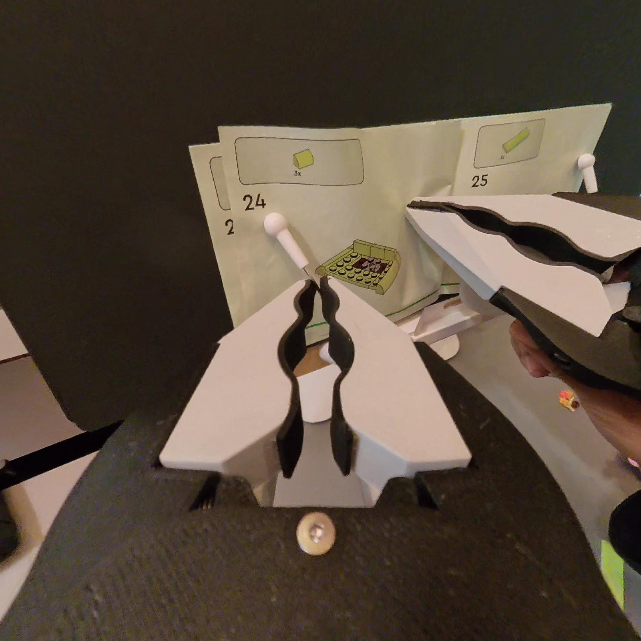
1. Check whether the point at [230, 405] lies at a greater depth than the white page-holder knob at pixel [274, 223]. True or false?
False
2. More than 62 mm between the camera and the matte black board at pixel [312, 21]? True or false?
True
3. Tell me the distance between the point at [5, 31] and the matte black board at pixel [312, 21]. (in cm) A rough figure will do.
~9 cm
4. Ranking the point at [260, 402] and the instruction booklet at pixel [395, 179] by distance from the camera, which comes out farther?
The instruction booklet at pixel [395, 179]
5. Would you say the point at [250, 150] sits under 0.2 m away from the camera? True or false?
True
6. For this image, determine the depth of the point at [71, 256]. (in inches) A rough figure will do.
~4 in
